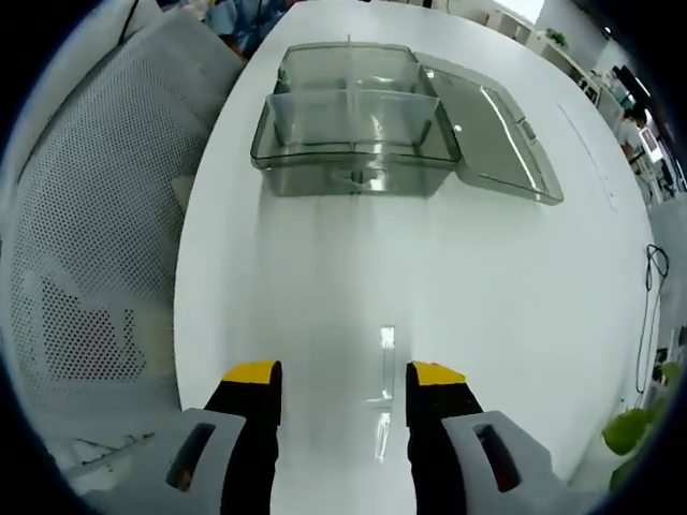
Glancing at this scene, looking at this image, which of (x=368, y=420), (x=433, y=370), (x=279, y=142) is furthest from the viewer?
(x=279, y=142)

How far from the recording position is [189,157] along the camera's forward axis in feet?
0.546

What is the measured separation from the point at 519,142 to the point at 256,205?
233 millimetres

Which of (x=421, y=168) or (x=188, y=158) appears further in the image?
(x=188, y=158)

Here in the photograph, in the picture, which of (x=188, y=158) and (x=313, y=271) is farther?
(x=188, y=158)

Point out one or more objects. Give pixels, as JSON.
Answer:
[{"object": "thin clear strip", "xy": [385, 365]}]

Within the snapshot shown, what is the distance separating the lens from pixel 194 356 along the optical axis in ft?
0.401

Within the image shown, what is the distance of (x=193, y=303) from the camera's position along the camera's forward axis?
0.131 metres

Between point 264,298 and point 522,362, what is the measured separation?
0.189m

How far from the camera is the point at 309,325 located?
0.128 meters

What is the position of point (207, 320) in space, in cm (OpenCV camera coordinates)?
(-9.1, 3.8, 12.8)

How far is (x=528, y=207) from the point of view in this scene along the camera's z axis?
0.147m

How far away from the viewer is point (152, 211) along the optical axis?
132mm

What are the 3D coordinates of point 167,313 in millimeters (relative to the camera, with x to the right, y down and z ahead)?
(-134, 39, 131)

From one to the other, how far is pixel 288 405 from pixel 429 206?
6.28 inches

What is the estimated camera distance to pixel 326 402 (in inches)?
4.62

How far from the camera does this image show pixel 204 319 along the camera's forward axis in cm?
12.8

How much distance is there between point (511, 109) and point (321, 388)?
0.978 ft
